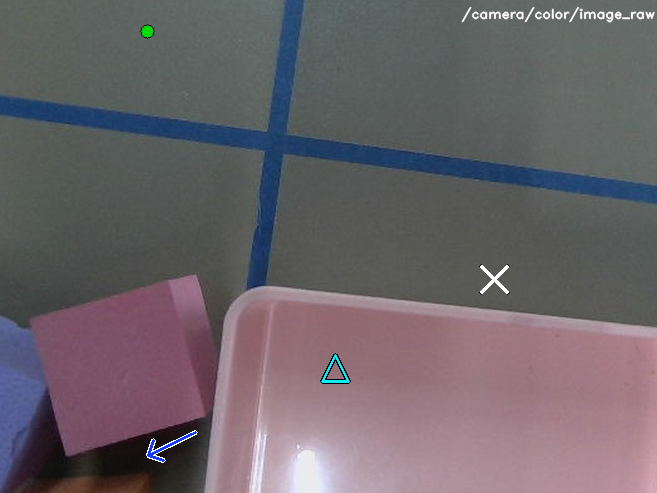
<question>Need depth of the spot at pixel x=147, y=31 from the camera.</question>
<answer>30.3 centimetres.</answer>
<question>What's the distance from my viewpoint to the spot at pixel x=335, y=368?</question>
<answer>30.6 centimetres.</answer>
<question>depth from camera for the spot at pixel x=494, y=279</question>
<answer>31.1 centimetres.</answer>
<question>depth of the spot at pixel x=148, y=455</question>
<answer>30.4 centimetres.</answer>
